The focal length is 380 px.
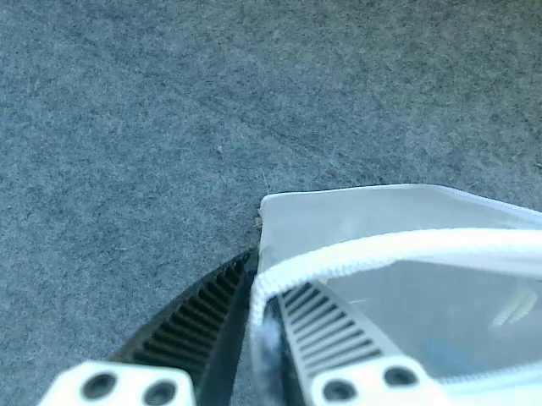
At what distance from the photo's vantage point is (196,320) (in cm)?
10.2

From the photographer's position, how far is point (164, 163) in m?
0.253

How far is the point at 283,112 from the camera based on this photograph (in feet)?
0.852

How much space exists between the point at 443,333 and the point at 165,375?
0.648 ft

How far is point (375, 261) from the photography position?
0.106 metres

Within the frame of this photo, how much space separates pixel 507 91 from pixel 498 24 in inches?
2.01

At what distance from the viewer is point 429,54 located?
267mm

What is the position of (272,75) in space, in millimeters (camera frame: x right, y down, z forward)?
(0, -89, 264)

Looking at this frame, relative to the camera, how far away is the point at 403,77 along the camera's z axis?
264 mm

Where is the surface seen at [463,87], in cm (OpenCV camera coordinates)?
(13.2, -8.0, 26.3)

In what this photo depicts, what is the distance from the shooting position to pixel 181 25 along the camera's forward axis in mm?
270

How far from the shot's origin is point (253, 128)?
0.258 metres

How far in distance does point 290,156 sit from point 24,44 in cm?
20.3

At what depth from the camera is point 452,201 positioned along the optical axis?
0.244m

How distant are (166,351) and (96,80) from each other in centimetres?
23.1

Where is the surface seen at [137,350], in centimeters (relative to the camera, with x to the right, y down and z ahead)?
(-3.1, 3.3, 8.7)

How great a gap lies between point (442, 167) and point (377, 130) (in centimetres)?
4.9

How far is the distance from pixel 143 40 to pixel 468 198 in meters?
0.245
